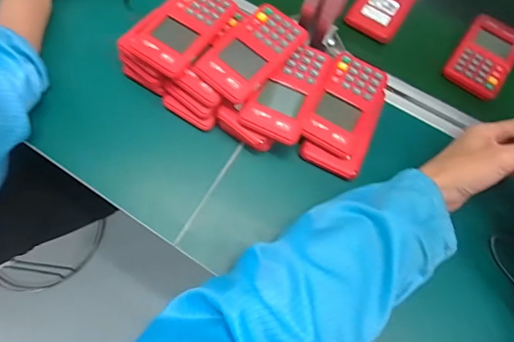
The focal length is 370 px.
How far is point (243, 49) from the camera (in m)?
0.428
